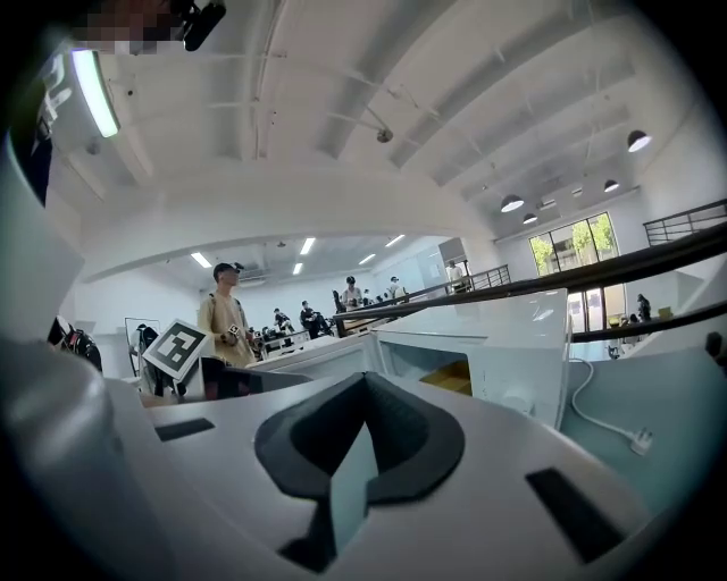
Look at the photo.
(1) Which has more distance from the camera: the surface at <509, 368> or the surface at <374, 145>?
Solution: surface at <374, 145>
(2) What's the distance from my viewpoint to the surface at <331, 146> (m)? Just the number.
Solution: 2.38
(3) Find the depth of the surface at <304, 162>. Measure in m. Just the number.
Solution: 2.27
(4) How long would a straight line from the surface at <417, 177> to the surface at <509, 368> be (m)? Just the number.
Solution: 4.46
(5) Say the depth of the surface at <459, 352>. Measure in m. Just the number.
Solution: 0.25
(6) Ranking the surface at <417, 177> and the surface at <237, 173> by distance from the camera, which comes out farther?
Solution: surface at <417, 177>
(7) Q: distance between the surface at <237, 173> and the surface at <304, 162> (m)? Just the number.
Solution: 1.03
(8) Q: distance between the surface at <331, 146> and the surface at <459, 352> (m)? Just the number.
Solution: 3.39
